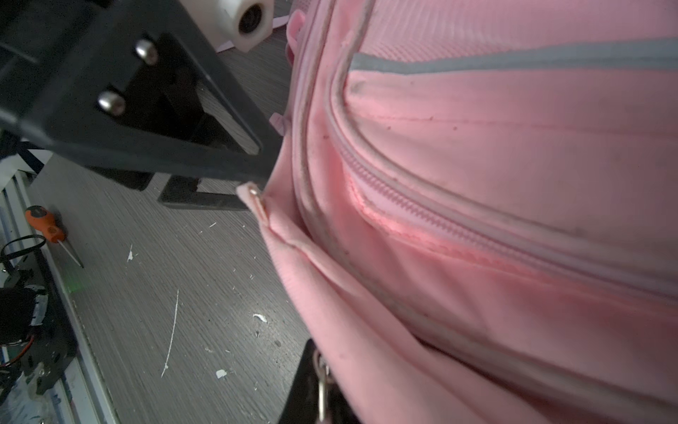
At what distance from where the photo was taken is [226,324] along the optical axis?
9.12 inches

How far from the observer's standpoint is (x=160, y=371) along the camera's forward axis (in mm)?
244

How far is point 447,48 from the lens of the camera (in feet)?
0.279

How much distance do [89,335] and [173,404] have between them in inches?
6.21

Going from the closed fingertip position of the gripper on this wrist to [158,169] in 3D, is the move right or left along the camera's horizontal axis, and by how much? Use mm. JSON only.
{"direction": "left", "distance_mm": 61}

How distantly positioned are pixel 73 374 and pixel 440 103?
0.447 metres

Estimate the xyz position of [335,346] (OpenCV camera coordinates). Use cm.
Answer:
(0.3, 3.6, 6.9)

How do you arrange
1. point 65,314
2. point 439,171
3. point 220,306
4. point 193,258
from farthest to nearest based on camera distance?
point 65,314 → point 193,258 → point 220,306 → point 439,171

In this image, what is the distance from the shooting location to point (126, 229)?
1.033ft

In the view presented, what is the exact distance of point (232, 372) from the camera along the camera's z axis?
0.218 m

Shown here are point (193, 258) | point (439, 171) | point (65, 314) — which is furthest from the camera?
point (65, 314)

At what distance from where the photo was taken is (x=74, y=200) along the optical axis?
0.372m

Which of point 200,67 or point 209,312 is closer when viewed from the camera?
point 200,67

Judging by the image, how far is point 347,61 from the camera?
10.1cm

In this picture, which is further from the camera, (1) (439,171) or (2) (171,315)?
(2) (171,315)

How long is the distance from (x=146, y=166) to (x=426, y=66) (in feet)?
0.353

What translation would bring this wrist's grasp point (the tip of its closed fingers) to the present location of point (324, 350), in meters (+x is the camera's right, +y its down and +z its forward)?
(0.001, -0.012, -0.023)

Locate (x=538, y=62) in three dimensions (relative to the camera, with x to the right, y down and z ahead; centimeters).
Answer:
(6.4, -4.3, 7.1)

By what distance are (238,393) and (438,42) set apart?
0.269m

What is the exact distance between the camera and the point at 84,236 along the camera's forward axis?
1.124 ft

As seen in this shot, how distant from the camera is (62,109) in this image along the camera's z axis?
0.237ft

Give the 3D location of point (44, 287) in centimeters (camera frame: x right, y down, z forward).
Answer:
(-38.0, 9.2, 32.1)

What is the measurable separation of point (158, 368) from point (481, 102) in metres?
0.335

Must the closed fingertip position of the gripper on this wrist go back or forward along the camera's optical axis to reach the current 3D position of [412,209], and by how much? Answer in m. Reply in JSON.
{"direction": "back", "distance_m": 0.018}

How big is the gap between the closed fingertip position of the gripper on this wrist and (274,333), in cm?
13.7

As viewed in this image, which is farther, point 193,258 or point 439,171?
point 193,258

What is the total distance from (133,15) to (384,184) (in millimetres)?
101
